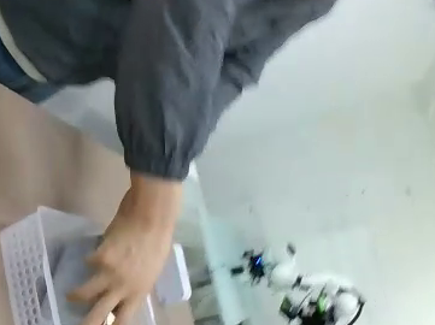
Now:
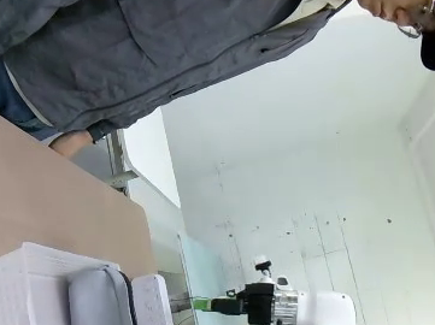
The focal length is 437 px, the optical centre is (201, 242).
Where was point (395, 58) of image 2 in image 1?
[408, 29]
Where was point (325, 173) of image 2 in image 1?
[343, 147]
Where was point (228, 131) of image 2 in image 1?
[243, 107]
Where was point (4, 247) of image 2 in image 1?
[20, 215]
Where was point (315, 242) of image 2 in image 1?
[334, 216]
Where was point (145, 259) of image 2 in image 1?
hidden
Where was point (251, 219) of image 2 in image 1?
[269, 194]
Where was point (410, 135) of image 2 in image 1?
[426, 106]
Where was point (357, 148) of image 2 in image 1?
[373, 121]
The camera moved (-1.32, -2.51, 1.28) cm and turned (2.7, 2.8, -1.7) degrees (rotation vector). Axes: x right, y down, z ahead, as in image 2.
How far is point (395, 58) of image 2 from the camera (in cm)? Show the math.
Same point in image 1: (408, 29)
Lens distortion: too large to triangulate
Depth: about 256.3 cm
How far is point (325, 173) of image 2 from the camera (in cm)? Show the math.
Same point in image 1: (343, 147)
Lens distortion: too large to triangulate
Depth: about 366.9 cm
